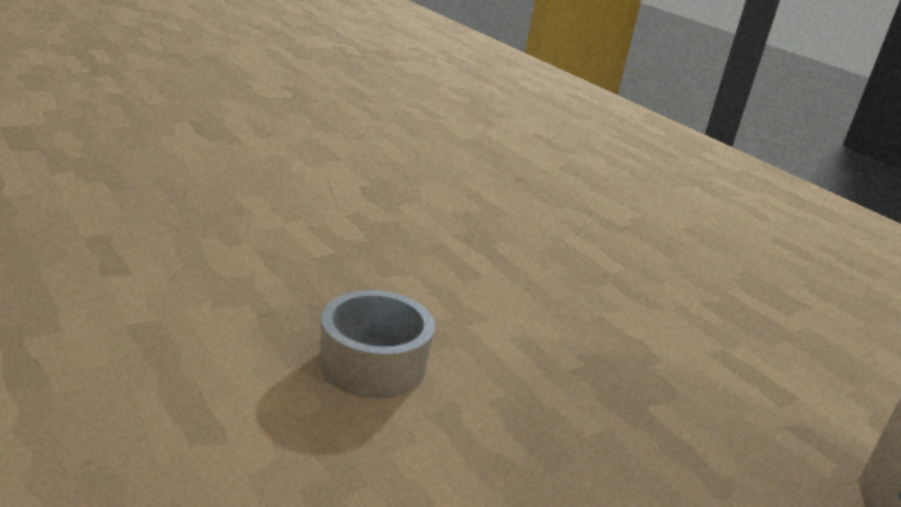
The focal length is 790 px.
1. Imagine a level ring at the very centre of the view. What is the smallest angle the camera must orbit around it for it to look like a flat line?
About 28 degrees
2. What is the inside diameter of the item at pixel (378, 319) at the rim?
About 0.030 m
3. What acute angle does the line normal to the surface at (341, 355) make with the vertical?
About 87 degrees
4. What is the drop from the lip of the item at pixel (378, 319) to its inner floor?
About 0.015 m
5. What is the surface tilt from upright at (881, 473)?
About 0 degrees
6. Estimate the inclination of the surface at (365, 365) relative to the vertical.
About 3 degrees
